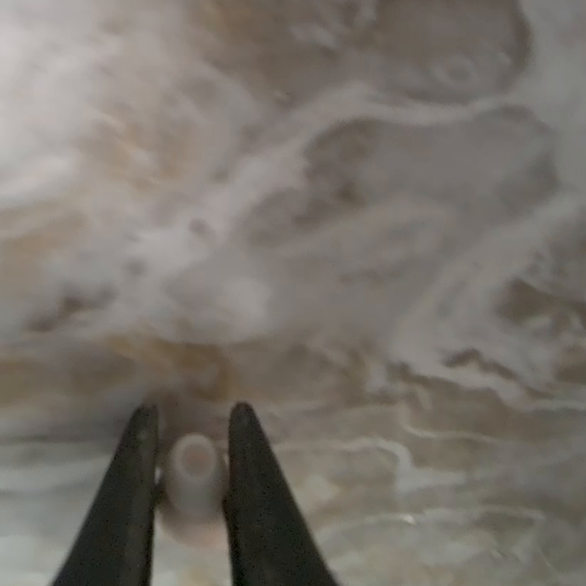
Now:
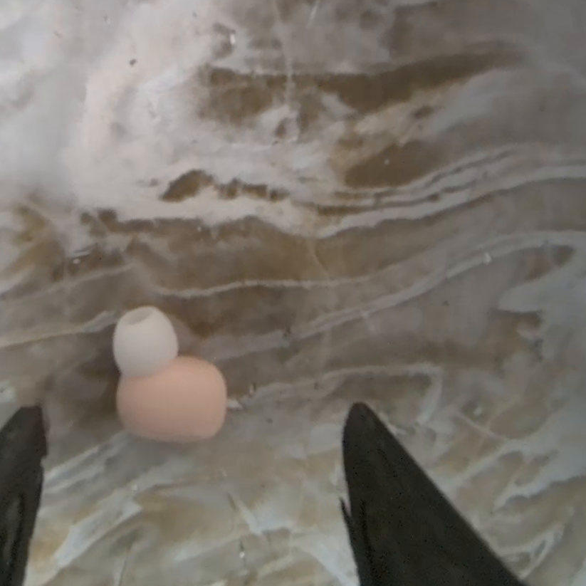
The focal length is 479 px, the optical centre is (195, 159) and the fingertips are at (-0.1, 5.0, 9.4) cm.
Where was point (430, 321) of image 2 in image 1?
[555, 482]
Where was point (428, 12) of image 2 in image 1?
out of view
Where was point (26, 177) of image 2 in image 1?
[368, 330]
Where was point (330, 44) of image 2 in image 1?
out of view
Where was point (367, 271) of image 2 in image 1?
[536, 440]
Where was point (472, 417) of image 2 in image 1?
[545, 553]
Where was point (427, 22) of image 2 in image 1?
out of view
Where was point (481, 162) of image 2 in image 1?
out of view
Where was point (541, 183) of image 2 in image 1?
out of view
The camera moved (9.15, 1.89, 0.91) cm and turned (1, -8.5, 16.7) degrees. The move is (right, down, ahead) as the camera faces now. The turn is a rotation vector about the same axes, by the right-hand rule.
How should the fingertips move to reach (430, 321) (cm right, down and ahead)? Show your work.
Match in image 1: (555, 482)
Lens distortion: small
With the camera's turn undone = (555, 482) rotated by (-1, 8.5, -16.7) degrees = (784, 397)
Shift in x = 784 − 430 = 354 px
Pixels from centre = 784 − 195 = 589 px
Depth = (focal length × move right − pixels from centre × move ahead) ÷ shift = (479 × 9.15 − 589 × 0.91) ÷ 354 = (4382.85 − 535.99) ÷ 354 = 3846.86 ÷ 354 = 10.9 cm
Right of the camera ≈ 5.3 cm
Down from the camera ≈ 3.4 cm
Offset = (right, down, depth) − fingertips = (5.3, 3.4, 10.9) − (-0.1, 5.0, 9.4) = (5.4, -1.6, 1.5) cm
Would closing now pinch that exact spot? no
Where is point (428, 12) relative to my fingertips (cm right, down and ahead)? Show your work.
Match in image 1: out of view, so can't triangulate
Depth by eye ≈ 9.3 cm
Right of the camera = (x − centre x) × depth ÷ focal length = (428 − 195) × 9.3 ÷ 479 = 4.5 cm
Down from the camera = (y − centre y) × depth ÷ focal length = (12 − 159) × 9.3 ÷ 479 = -2.9 cm
Offset = (right, down, depth) − fingertips = (4.5, -2.9, 9.3) − (-0.1, 5.0, 9.4) = (4.6, -7.9, -0.1) cm
Would closing now pinch that exact spot? no
